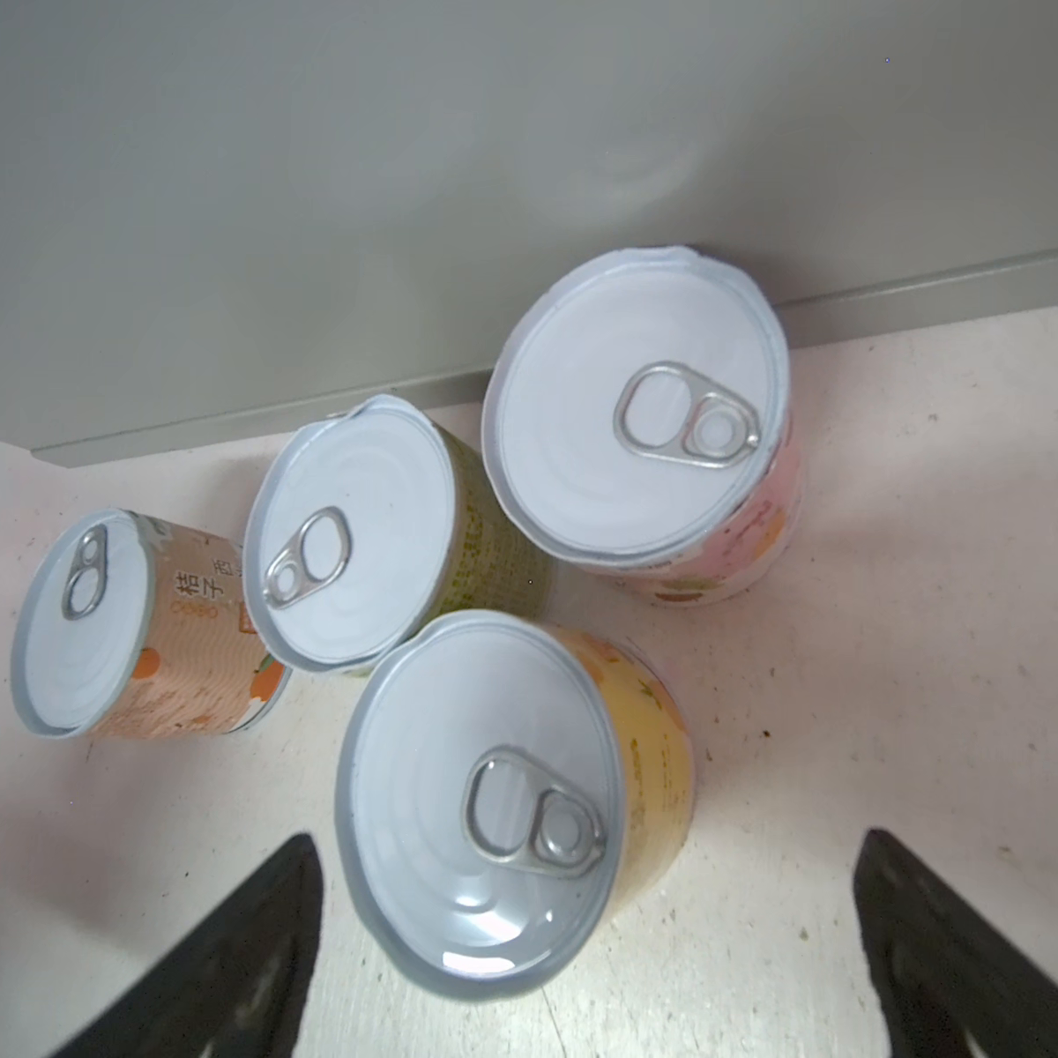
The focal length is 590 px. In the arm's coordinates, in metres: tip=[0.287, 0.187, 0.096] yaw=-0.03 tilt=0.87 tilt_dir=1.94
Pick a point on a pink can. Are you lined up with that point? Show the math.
Pink can: pixel (639, 438)
Where the gripper would land if lowered vertically: (631, 837)
Gap right in the picture ≈ 0.007 m
Gap up in the picture ≈ 0.079 m
Picture right, in the arm's axes = (cos(yaw), sin(yaw)) = (cos(-0.03), sin(-0.03)) = (1.000, -0.030)
Picture up, in the arm's axes = (-sin(yaw), cos(yaw)) = (0.030, 1.000)
Move = gap right · picture right + gap up · picture up = 0.007 · (1.000, -0.030) + 0.079 · (0.030, 1.000) = (0.009, 0.079) m
New position = tip + move = (0.287, 0.187) + (0.009, 0.079) = (0.296, 0.266) m
Distance to move = √(0.009² + 0.079²) = 0.080 m
Lined up (within 0.02 m)? 0.080 ≥ 0.02, so no
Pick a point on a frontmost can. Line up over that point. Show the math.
Frontmost can: pixel (516, 769)
Where the gripper would land if lowered vertically: (631, 837)
Gap right in the picture ≈ -0.024 m
Gap up in the picture ≈ 0.012 m
Picture right, in the arm's axes = (cos(yaw), sin(yaw)) = (cos(-0.03), sin(-0.03)) = (1.000, -0.030)
Picture up, in the arm's axes = (-sin(yaw), cos(yaw)) = (0.030, 1.000)
Move = gap right · picture right + gap up · picture up = -0.024 · (1.000, -0.030) + 0.012 · (0.030, 1.000) = (-0.024, 0.013) m
New position = tip + move = (0.287, 0.187) + (-0.024, 0.013) = (0.263, 0.200) m
Distance to move = √((-0.024)² + 0.013²) = 0.027 m
Lined up before the move (within 0.02 m)? 0.027 ≥ 0.02, so no
